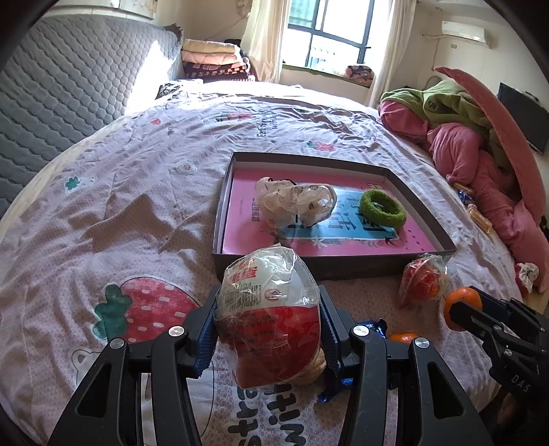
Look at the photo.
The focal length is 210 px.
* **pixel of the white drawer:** not in the image
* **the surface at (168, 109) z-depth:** 56.5cm
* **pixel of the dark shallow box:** (343, 266)
